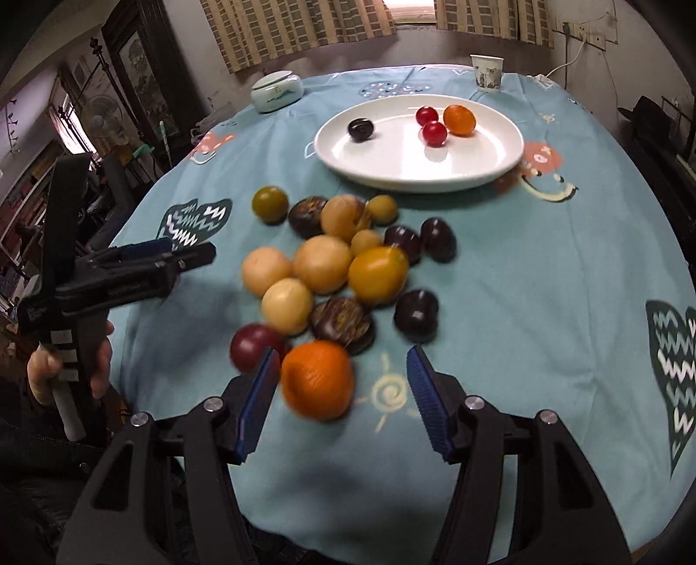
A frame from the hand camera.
(1) Ranking the spot at pixel (440, 212) and the spot at pixel (392, 261) by distance from the camera, which comes out farther?
Solution: The spot at pixel (440, 212).
(2) Under 60 centimeters from the camera, the spot at pixel (485, 129)?
Solution: Yes.
(3) From where this photo was taken, how far away is the spot at pixel (445, 306) (centimetres)? Roughly is fine.
Solution: 18 centimeters.
